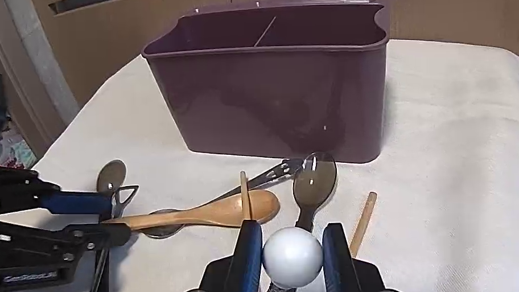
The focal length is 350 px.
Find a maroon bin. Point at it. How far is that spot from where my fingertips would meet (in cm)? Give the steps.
Where the fingertips would meet: at (294, 238), depth ≈ 12.9 cm
Maroon bin: at (276, 79), depth ≈ 23.8 cm
Forward = object depth − fingertip depth = 23.8 − 12.9 = 10.9 cm
Right of the fingertips ≈ -1.2 cm
Down from the fingertips ≈ -7.8 cm
Total distance = √(forward² + right² + down²) = √(10.9² + (-1.2)² + (-7.8)²) = 13.5 cm
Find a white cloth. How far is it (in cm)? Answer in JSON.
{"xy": [469, 233], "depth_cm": 20.5}
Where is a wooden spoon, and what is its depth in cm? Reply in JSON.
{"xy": [225, 213], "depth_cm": 24.9}
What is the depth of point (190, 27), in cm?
30.6
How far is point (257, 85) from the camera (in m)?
0.245
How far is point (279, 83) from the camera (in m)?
0.239
